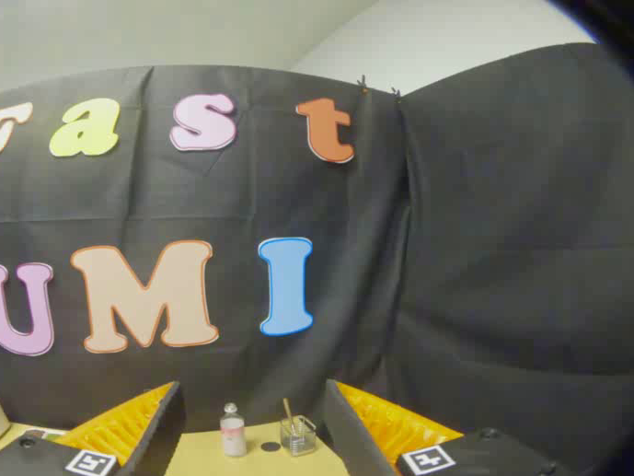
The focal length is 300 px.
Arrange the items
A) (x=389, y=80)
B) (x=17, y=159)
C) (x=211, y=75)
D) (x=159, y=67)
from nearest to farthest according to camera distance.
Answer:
(x=17, y=159) → (x=159, y=67) → (x=211, y=75) → (x=389, y=80)

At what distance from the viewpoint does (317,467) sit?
1.673 feet

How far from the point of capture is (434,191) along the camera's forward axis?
2.869 ft

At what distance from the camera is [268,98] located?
37.39 inches

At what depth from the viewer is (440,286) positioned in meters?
0.794

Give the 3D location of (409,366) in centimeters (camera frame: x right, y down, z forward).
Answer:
(30.7, 43.3, 80.4)

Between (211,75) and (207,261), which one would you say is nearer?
(207,261)

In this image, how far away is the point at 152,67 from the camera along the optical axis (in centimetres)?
77.1

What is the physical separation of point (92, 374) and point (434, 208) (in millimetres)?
1130

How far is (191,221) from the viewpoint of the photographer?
0.743 metres

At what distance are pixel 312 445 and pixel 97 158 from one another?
1060 millimetres

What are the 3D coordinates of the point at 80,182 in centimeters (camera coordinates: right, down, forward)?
(-62.8, -19.5, 60.5)

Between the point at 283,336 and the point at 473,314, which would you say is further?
the point at 283,336

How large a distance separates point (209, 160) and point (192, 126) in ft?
0.494

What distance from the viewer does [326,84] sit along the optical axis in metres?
1.063

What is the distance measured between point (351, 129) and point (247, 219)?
1.912ft

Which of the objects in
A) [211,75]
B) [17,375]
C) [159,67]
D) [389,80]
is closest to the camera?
[17,375]

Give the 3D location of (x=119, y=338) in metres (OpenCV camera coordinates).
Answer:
(-0.496, 0.287, 0.587)

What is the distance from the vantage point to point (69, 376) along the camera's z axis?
0.496m

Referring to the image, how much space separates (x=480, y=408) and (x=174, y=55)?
8.680ft

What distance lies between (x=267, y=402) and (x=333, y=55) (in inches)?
84.43

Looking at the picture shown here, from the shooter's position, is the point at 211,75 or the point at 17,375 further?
the point at 211,75

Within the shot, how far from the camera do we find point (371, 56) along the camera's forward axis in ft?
4.306
